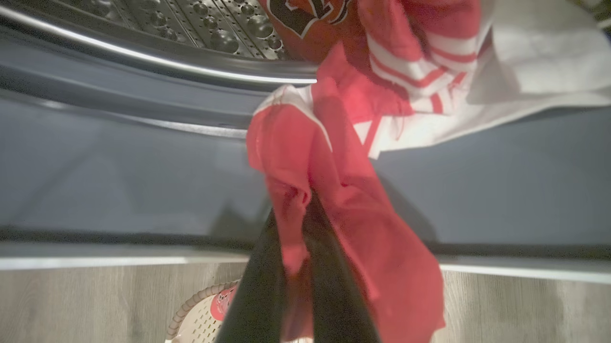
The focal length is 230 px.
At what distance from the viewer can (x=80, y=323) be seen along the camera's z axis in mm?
370

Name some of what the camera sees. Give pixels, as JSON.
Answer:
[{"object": "red clothes", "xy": [368, 238]}]

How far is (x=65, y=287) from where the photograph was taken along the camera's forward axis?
377mm

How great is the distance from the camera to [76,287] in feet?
1.245

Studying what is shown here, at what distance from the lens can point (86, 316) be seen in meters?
0.373
